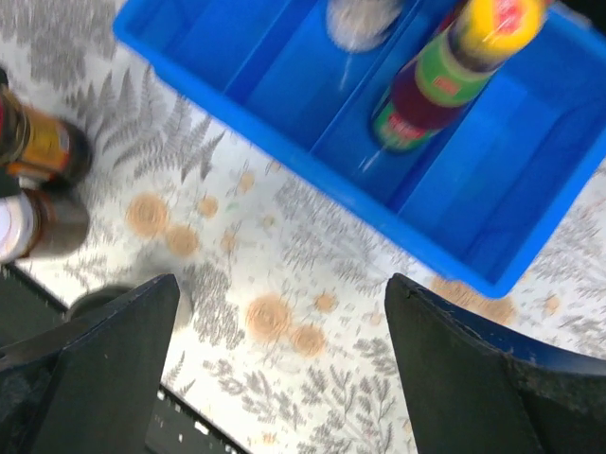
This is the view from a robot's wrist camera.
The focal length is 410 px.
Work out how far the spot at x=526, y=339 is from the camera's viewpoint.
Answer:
8.9 centimetres
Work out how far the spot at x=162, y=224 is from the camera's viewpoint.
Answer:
37.4 centimetres
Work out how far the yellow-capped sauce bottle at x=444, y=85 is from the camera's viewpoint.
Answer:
23.3 centimetres
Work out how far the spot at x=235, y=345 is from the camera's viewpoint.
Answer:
37.2 centimetres
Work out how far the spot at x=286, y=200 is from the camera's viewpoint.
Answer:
37.7 centimetres
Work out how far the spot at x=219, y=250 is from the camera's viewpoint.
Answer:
37.4 centimetres
